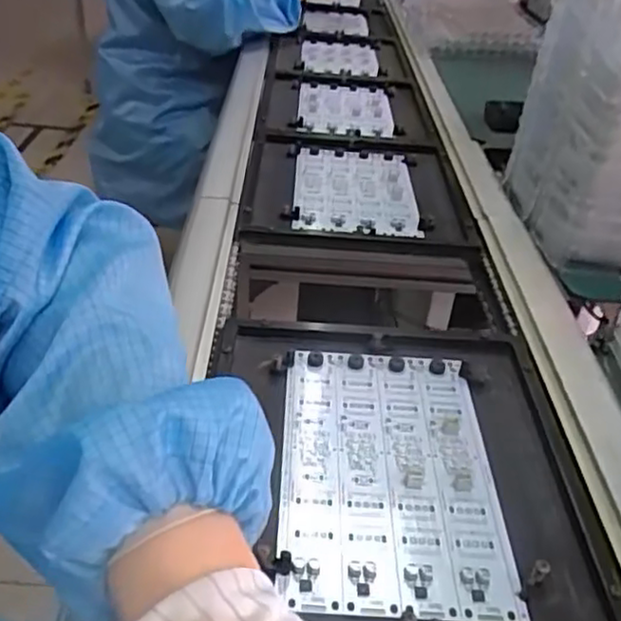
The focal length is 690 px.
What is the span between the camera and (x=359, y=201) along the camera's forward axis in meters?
0.754

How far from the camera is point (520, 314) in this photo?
0.580 metres

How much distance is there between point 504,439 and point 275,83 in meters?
0.773

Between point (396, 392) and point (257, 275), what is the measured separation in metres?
0.495

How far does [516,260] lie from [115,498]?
50.6 centimetres

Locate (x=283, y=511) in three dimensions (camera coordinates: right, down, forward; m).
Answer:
(-0.016, 0.116, 0.398)

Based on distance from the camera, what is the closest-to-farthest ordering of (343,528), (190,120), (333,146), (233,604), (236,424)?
1. (233,604)
2. (236,424)
3. (343,528)
4. (333,146)
5. (190,120)

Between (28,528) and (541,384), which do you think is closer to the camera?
(28,528)

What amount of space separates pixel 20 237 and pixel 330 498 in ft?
0.746

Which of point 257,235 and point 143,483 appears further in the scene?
point 257,235

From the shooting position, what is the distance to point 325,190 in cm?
77.4

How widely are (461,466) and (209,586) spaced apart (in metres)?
0.243

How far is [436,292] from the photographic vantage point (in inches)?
38.72

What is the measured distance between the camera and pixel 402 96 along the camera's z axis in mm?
1057

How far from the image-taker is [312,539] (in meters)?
0.383

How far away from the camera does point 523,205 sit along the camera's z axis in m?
0.734

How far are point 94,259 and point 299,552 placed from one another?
0.191 meters

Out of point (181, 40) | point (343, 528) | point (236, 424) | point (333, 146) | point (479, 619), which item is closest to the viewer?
point (236, 424)

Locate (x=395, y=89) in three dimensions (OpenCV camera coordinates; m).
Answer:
(0.132, -0.344, 1.073)

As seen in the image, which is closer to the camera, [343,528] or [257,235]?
[343,528]

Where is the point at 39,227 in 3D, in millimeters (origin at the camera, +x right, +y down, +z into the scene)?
(-123, -38, 308)

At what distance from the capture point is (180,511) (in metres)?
0.253

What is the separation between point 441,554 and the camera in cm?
38.1
